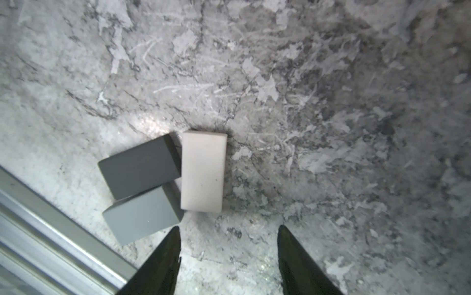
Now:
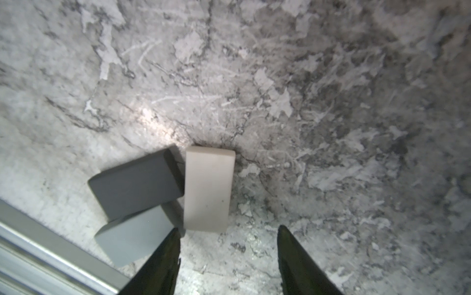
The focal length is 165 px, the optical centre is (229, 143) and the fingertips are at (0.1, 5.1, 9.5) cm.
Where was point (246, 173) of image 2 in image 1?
[239, 155]
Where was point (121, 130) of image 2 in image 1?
[127, 118]
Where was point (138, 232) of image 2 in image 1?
[140, 212]
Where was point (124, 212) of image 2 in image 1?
[128, 193]
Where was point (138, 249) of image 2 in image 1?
[140, 229]
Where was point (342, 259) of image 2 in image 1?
[340, 247]
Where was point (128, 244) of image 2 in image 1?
[131, 224]
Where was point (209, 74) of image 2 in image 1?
[203, 65]
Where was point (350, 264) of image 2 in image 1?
[349, 253]
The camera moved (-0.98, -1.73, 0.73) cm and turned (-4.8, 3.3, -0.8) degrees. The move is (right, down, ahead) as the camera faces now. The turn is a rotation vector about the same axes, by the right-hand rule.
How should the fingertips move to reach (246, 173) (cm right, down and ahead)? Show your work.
In image 1: (239, 155)
Lens distortion: small
Corrected for the turn = (239, 155) rotated by (4.8, -3.3, 0.8) degrees = (229, 141)
Shift in y = 141 − 173 = -32 px
Pixels from centre = 141 − 143 = -2 px
Depth = (focal length × move down − pixels from centre × move ahead) ÷ shift = (165 × (-1.73) − (-2) × 0.73) ÷ (-32) = (-285.45 − (-1.46)) ÷ (-32) = -283.99 ÷ (-32) = 8.9 cm
Right of the camera = (x − centre x) × depth ÷ focal length = (246 − 229) × 8.9 ÷ 165 = 0.9 cm
Down from the camera = (y − centre y) × depth ÷ focal length = (173 − 143) × 8.9 ÷ 165 = 1.6 cm
From the fingertips = (right, down, depth) − fingertips = (0.9, 1.6, 8.9) − (0.1, 5.1, 9.5) = (0.8, -3.5, -0.6) cm
Between the fingers? no
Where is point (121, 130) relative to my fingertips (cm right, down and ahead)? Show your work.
In image 1: (127, 118)
Lens distortion: small
Corrected for the turn = (127, 118) rotated by (4.8, -3.3, 0.8) degrees = (112, 101)
Shift in y = 101 − 130 = -29 px
Pixels from centre = 101 − 143 = -42 px
Depth = (focal length × move down − pixels from centre × move ahead) ÷ shift = (165 × (-1.73) − (-42) × 0.73) ÷ (-29) = (-285.45 − (-30.66)) ÷ (-29) = -254.79 ÷ (-29) = 8.8 cm
Right of the camera = (x − centre x) × depth ÷ focal length = (121 − 229) × 8.8 ÷ 165 = -5.8 cm
Down from the camera = (y − centre y) × depth ÷ focal length = (130 − 143) × 8.8 ÷ 165 = -0.7 cm
From the fingertips = (right, down, depth) − fingertips = (-5.8, -0.7, 8.8) − (0.1, 5.1, 9.5) = (-5.9, -5.8, -0.7) cm
Between the fingers? no
